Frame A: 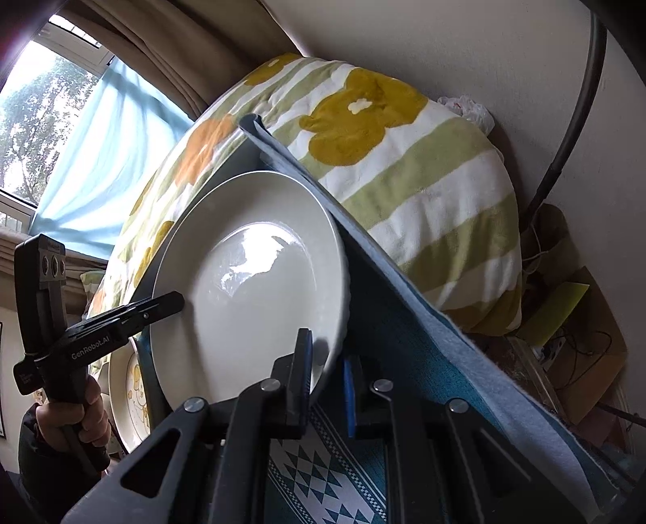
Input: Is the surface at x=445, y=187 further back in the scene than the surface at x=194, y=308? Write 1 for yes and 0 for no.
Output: 1
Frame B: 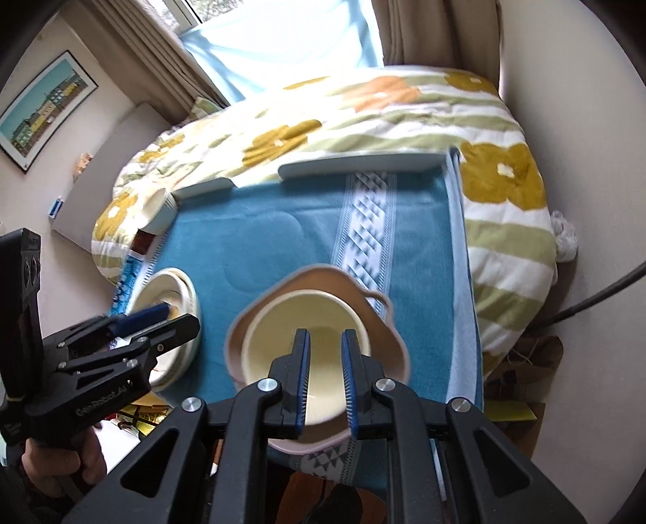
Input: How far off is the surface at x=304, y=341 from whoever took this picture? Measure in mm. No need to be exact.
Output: 104 mm
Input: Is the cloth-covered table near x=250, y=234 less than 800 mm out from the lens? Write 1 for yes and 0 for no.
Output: 1
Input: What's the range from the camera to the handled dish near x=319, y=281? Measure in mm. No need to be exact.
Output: 229 mm
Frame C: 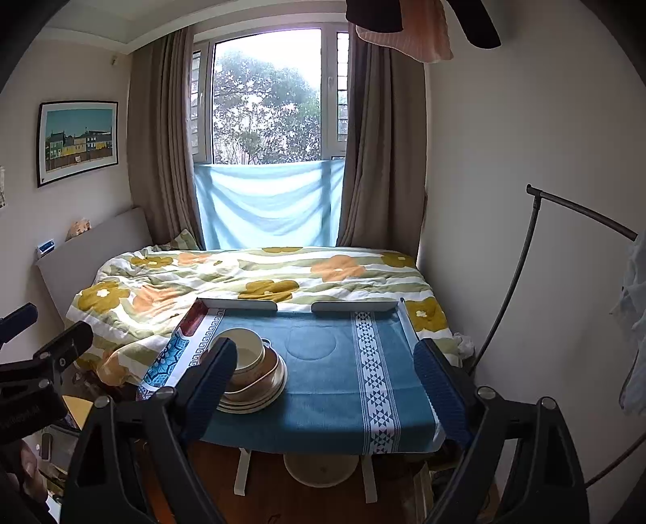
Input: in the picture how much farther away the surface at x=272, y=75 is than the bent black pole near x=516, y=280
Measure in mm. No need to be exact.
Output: 888 mm
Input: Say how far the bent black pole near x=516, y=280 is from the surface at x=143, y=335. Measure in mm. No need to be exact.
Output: 1326 mm
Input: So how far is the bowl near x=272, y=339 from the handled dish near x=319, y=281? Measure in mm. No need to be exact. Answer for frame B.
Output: 68 mm
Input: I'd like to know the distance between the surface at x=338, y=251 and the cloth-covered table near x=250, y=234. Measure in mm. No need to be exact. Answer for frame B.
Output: 150 mm
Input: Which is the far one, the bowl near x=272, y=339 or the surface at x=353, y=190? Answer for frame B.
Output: the surface at x=353, y=190
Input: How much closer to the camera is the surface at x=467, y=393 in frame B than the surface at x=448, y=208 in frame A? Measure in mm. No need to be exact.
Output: 132 mm
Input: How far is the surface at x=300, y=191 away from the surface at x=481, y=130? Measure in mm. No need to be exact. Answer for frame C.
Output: 1306 mm
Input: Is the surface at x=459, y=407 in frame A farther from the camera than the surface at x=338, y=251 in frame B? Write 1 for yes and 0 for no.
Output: 0
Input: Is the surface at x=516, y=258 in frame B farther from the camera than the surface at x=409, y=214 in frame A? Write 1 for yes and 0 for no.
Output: 1
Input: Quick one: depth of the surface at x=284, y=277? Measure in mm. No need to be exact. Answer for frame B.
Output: 318 mm
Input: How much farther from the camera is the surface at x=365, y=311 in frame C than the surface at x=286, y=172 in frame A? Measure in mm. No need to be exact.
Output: 591 mm
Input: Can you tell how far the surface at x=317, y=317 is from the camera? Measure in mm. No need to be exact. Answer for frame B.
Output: 218 mm
